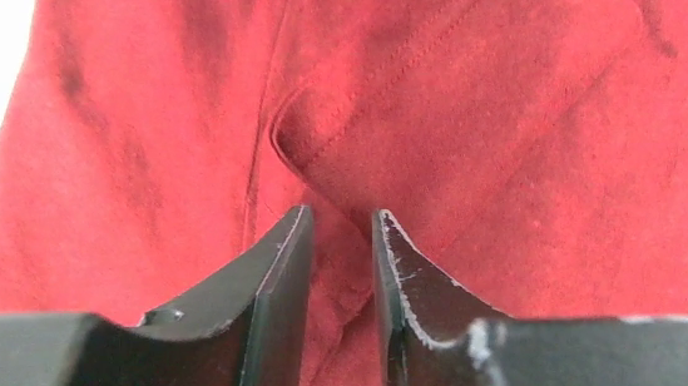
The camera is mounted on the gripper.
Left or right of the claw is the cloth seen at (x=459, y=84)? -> right
